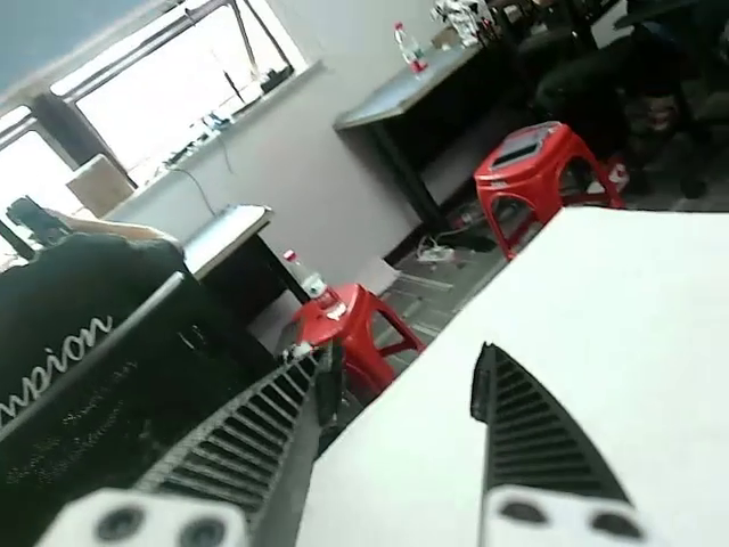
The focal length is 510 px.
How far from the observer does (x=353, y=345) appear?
1164 millimetres

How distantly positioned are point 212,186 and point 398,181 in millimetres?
678

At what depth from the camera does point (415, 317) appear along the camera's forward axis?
1.631 meters

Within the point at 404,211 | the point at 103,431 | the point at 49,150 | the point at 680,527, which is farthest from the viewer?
the point at 404,211

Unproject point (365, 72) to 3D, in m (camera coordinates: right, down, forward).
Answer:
(-0.035, -0.731, 1.868)

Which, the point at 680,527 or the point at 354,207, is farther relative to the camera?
the point at 354,207

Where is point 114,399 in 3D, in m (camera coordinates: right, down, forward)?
(-0.252, 0.121, 0.498)

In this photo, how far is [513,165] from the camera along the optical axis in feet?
4.218

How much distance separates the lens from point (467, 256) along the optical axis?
170.9 cm

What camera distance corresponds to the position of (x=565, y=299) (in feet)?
1.436

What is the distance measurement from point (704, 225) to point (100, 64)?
1.802m

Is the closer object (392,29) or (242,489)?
(242,489)

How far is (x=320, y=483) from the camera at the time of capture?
45.1cm

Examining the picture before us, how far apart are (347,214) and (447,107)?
0.532 metres

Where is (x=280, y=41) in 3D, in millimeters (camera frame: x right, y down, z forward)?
(-321, -794, 1761)

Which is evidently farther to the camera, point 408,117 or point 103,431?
point 408,117

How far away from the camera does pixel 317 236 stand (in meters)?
1.940

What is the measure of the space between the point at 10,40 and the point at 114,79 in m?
0.298

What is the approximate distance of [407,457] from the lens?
41.2cm

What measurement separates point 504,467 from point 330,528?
14.54 inches

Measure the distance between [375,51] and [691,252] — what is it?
5.548 ft

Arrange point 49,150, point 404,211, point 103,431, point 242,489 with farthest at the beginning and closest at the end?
point 404,211
point 49,150
point 103,431
point 242,489

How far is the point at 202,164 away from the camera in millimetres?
1727
